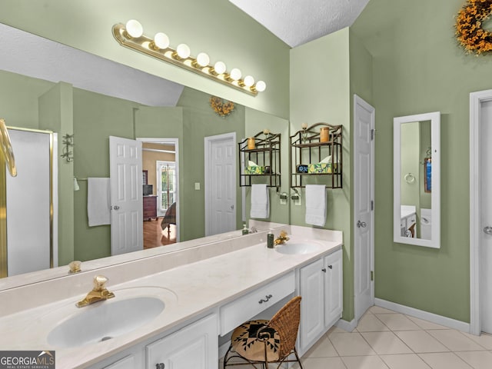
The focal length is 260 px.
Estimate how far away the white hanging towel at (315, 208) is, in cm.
234.4
